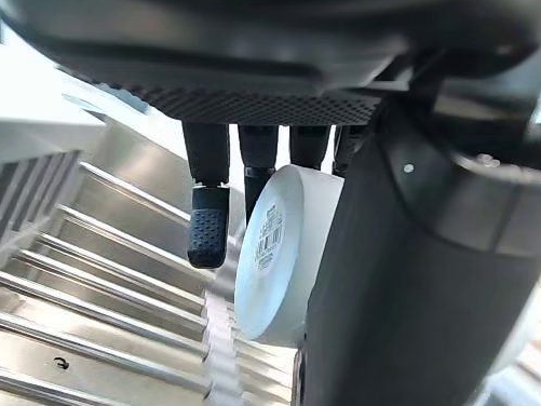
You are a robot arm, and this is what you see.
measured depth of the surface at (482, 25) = 41 millimetres.
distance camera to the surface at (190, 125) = 122 millimetres.
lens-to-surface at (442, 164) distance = 44 millimetres.
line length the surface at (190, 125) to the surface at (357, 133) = 63 millimetres.
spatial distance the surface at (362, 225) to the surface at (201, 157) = 94 millimetres.
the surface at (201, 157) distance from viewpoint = 135 millimetres.
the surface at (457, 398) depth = 60 millimetres.
